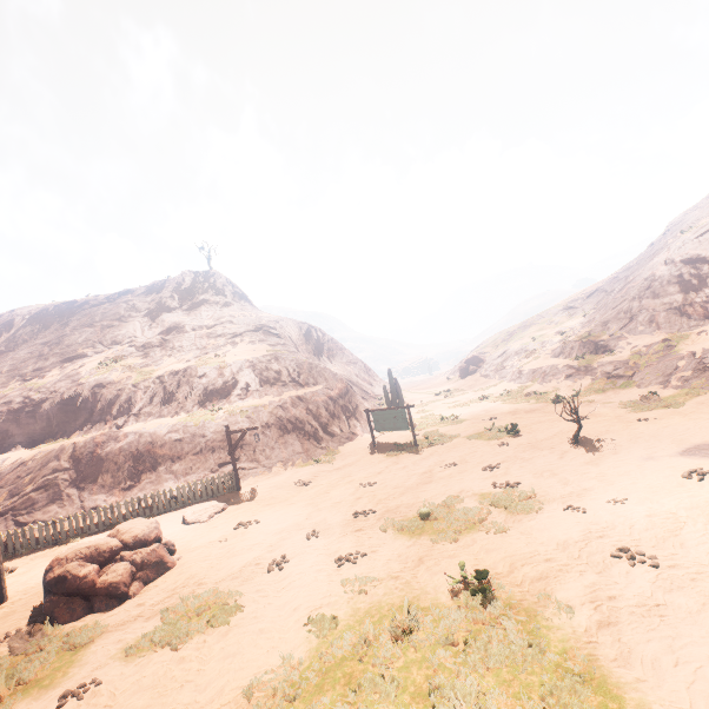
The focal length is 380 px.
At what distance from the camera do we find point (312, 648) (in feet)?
21.4

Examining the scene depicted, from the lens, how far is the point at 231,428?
68.5ft

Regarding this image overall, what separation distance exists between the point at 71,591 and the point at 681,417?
20.5 meters

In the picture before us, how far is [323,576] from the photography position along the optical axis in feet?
28.8

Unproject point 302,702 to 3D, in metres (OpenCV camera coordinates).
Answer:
(-0.75, 5.00, 5.52)

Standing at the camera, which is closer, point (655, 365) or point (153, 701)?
point (153, 701)

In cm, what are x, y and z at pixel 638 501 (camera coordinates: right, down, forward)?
(686, 354, 912)

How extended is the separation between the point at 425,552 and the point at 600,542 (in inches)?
143

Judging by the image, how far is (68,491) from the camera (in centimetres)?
1826

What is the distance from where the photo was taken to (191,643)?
23.8ft

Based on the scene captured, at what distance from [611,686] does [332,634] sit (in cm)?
420

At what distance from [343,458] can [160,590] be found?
36.8 feet

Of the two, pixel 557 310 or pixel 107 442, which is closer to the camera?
pixel 107 442

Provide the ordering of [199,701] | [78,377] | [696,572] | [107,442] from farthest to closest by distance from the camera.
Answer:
1. [78,377]
2. [107,442]
3. [696,572]
4. [199,701]

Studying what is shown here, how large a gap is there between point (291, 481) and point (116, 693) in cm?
1079

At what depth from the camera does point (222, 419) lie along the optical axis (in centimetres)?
2132

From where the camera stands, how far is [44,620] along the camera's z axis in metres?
9.25

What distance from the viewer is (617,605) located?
605 centimetres

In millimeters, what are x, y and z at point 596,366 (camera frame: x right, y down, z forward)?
(16585, 856, 25746)

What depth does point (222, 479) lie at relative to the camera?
1867cm

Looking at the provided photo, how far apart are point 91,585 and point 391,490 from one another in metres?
8.91

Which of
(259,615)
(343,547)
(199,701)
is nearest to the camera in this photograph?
(199,701)

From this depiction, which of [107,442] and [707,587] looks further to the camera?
[107,442]
